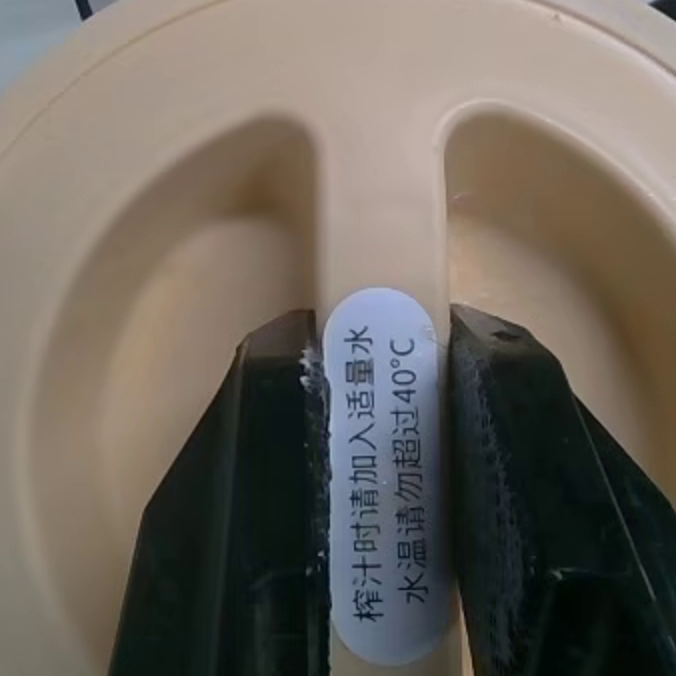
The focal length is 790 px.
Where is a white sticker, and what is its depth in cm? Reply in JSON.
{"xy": [391, 567], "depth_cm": 8.1}
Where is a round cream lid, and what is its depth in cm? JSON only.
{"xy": [297, 127], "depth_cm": 10.2}
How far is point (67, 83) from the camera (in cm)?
10.6
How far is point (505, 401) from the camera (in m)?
0.072
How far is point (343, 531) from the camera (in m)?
0.082
